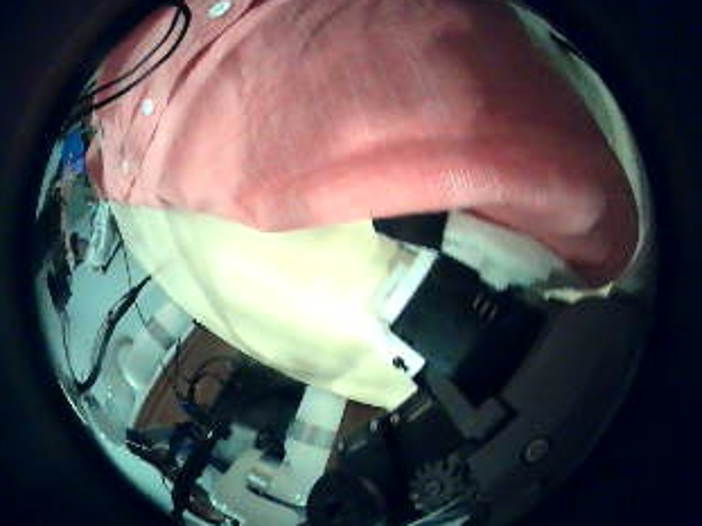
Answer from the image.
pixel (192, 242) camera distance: 0.11 m
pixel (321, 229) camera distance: 0.08 m
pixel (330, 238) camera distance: 0.08 m
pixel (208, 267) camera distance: 0.13 m
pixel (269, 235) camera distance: 0.09 m
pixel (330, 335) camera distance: 0.14 m
